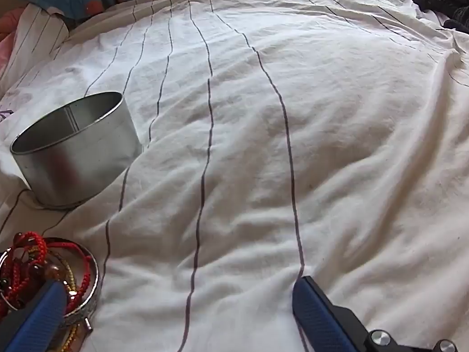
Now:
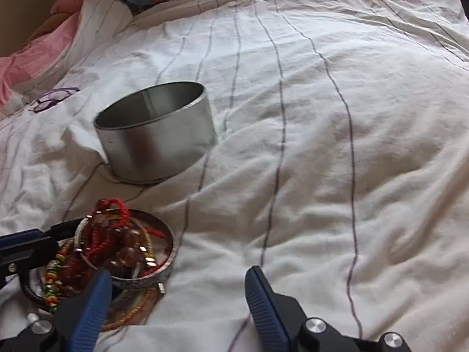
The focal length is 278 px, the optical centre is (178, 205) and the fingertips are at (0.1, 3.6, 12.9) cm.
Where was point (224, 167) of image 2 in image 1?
[146, 181]
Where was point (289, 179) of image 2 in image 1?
[216, 187]
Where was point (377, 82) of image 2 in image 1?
[316, 69]
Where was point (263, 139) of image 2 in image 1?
[188, 145]
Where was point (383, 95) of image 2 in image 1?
[322, 81]
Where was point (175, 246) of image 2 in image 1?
[98, 275]
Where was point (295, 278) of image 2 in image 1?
[234, 301]
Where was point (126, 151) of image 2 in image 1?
[44, 174]
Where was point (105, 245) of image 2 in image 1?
[24, 284]
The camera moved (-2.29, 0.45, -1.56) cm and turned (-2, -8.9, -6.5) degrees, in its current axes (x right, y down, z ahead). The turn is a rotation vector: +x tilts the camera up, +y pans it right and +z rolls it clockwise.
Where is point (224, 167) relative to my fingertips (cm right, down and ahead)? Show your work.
In image 1: (146, 181)
Lens distortion: small
Without the rotation = (146, 181) rotated by (2, 8.9, 6.5) degrees = (193, 170)
Parallax in x = 193 - 224 = -31 px
Pixels from centre = 193 - 178 = 15 px
Depth = (focal length × move right - pixels from centre × move ahead) / parallax = (278 × (-2.29) - 15 × (-1.56)) / (-31) = (-636.62 - (-23.4)) / (-31) = -613.22 / (-31) = 19.8 cm
Right of the camera ≈ 3.4 cm
Down from the camera ≈ -2.8 cm
Offset = (right, down, depth) - fingertips = (3.4, -2.8, 19.8) - (0.1, 3.6, 12.9) = (3.3, -6.4, 6.9) cm
Between the fingers? no
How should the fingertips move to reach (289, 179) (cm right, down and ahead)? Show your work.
In image 1: (216, 187)
Lens distortion: too large to triangulate
Depth ≈ 16.2 cm
Right of the camera ≈ 6.9 cm
Down from the camera ≈ -1.6 cm
Offset = (right, down, depth) - fingertips = (6.9, -1.6, 16.2) - (0.1, 3.6, 12.9) = (6.8, -5.2, 3.3) cm
Between the fingers? no
